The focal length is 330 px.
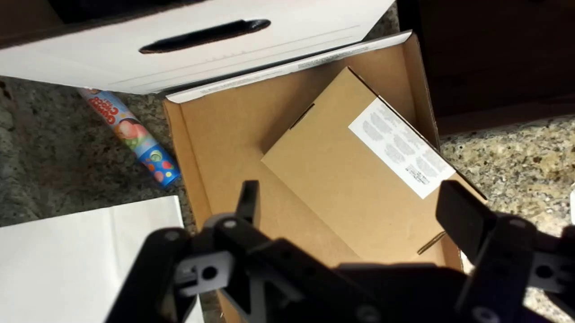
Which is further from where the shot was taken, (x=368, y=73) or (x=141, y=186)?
(x=141, y=186)

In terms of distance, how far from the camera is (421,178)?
1.302 ft

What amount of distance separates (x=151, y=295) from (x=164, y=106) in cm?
37.9

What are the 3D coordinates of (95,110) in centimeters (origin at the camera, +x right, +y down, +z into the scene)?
(-25.7, -6.9, 43.7)

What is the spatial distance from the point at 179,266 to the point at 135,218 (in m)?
0.275

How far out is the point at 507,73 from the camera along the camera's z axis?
47.77 inches

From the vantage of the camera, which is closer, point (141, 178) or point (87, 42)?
point (87, 42)

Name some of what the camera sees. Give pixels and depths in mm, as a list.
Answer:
- tray (224, 121): 457 mm
- big box (179, 65): 323 mm
- carton (359, 175): 412 mm

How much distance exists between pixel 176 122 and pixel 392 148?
282mm

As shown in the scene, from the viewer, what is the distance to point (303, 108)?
17.67 inches

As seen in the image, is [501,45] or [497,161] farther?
[501,45]

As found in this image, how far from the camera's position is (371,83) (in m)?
0.437

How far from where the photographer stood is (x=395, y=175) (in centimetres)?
40.3

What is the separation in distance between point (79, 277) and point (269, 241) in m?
0.226

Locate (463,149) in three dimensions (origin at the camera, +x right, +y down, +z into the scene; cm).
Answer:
(23.8, -1.8, 45.2)

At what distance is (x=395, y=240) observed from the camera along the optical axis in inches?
16.38

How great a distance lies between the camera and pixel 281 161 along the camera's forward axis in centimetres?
43.0

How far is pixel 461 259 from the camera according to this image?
43.0cm
